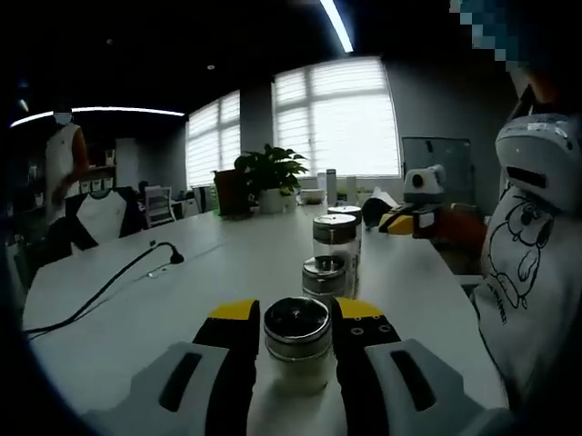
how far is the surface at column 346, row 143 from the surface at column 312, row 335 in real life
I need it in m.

~2.533 metres

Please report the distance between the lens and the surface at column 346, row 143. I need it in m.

~2.331 metres

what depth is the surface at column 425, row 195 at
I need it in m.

~0.299 metres

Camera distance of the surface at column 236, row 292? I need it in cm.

~29.0 centimetres

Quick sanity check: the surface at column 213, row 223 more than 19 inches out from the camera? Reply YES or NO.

YES

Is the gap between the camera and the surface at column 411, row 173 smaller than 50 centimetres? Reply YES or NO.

YES

